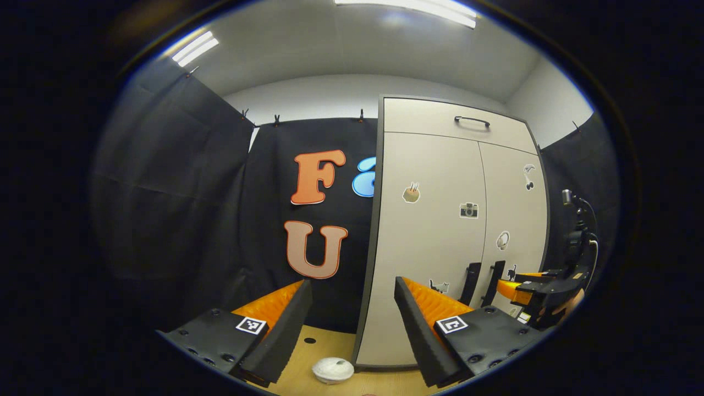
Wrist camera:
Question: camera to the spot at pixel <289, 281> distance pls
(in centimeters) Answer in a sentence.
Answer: From the lens, the spot at pixel <289, 281> is about 80.5 centimeters away.

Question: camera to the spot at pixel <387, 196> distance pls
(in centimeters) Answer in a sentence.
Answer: From the lens, the spot at pixel <387, 196> is about 37.7 centimeters away.

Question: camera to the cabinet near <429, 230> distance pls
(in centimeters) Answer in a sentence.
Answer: From the lens, the cabinet near <429, 230> is about 34.3 centimeters away.

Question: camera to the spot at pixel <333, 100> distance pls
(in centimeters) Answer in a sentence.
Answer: From the lens, the spot at pixel <333, 100> is about 155.7 centimeters away.

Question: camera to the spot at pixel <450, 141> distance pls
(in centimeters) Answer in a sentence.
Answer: From the lens, the spot at pixel <450, 141> is about 36.9 centimeters away.

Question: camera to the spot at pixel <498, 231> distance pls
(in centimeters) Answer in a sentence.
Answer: From the lens, the spot at pixel <498, 231> is about 30.0 centimeters away.

